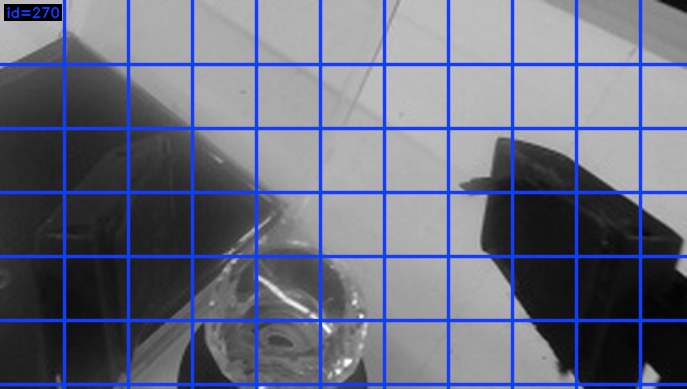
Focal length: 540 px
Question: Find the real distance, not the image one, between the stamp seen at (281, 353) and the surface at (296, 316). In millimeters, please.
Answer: 8 millimeters

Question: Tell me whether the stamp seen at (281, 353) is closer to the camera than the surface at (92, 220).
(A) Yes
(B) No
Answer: (B) No

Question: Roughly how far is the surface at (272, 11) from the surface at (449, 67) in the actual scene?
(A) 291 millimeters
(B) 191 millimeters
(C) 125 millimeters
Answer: (C) 125 millimeters

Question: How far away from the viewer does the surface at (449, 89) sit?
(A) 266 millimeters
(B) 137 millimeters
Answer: (A) 266 millimeters

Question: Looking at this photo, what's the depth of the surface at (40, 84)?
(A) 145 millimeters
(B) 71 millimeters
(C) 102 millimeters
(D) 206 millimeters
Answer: (D) 206 millimeters

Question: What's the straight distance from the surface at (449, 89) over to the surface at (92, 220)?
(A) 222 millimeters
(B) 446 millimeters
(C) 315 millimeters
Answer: (A) 222 millimeters

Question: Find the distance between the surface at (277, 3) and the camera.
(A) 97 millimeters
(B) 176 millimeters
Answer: (B) 176 millimeters

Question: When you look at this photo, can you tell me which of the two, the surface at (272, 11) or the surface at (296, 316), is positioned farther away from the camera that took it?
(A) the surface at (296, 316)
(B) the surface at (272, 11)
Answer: (B) the surface at (272, 11)

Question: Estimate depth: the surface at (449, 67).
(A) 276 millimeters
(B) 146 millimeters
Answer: (A) 276 millimeters

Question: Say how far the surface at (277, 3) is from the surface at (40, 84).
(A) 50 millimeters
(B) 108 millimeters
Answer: (B) 108 millimeters

